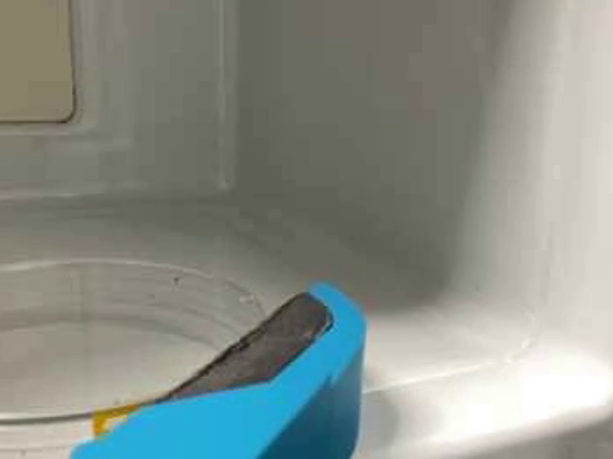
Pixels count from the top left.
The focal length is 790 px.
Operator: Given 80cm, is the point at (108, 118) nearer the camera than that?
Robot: yes
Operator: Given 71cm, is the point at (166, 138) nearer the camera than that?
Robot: yes
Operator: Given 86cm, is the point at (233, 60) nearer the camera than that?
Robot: yes
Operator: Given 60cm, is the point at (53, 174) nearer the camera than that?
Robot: yes
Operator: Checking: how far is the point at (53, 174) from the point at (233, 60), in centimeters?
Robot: 9.1cm
